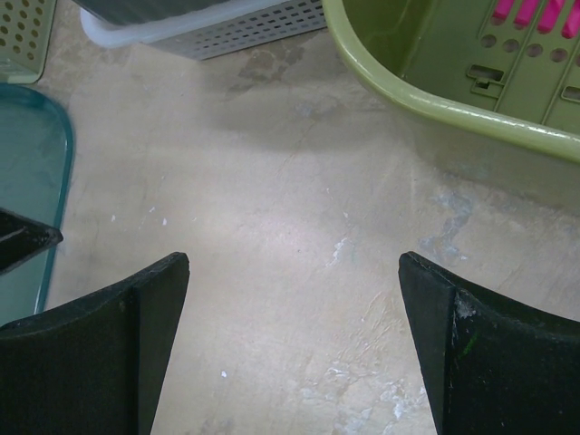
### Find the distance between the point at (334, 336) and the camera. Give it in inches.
12.0 inches

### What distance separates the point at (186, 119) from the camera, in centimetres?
37.4 centimetres

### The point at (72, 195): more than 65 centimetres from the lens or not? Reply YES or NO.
NO

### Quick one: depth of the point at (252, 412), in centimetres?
32.3 centimetres

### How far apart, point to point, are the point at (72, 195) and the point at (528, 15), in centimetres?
48.2 centimetres

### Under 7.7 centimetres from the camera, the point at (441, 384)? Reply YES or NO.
NO

